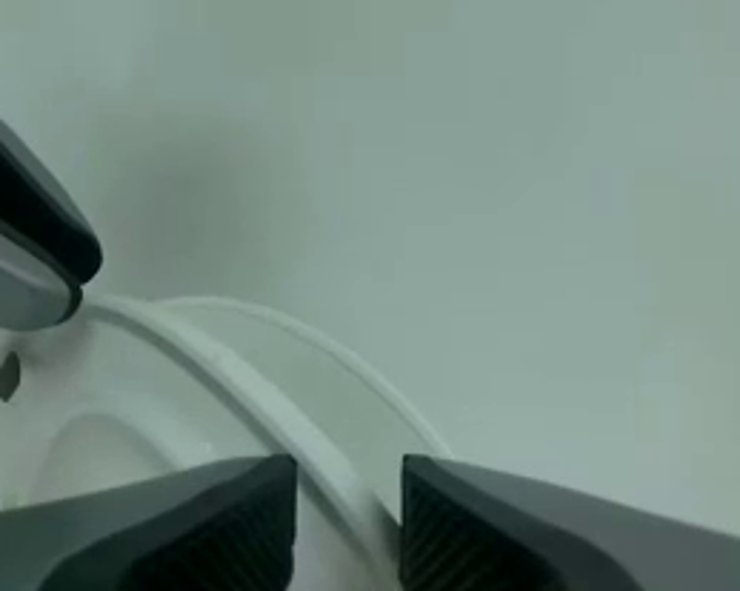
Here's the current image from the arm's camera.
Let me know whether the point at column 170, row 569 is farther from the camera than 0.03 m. yes
